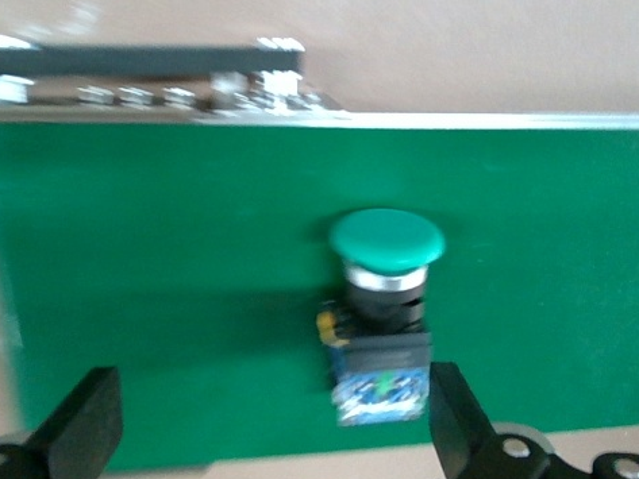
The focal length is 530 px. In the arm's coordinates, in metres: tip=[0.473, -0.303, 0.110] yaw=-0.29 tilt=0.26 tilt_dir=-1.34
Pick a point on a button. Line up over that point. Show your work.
Button: pixel (381, 306)
Spot straight below the gripper: (269, 303)
Error right in the picture ≈ 0.040 m
Error up in the picture ≈ 0.006 m
Picture right, in the arm's axes = (cos(yaw), sin(yaw)) = (cos(-0.29), sin(-0.29)) = (0.958, -0.286)
Picture up, in the arm's axes = (-sin(yaw), cos(yaw)) = (0.286, 0.958)
Move = error right × picture right + error up × picture up = 0.040 × (0.958, -0.286) + 0.006 × (0.286, 0.958) = (0.040, -0.006) m
Goal = tip + move = (0.473, -0.303) + (0.040, -0.006) = (0.513, -0.309) m
Distance to move = √(0.040² + (-0.006)²) = 0.040 m
Lined up before moving (within 0.02 m)? 0.040 ≥ 0.02, so no
